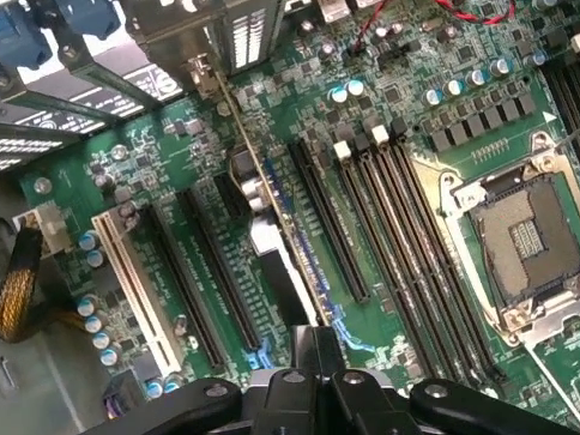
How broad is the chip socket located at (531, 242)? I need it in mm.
49mm
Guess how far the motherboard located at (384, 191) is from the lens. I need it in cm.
24.9cm
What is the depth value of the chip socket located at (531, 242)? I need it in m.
0.255m
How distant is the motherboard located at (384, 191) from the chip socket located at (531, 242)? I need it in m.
0.087m
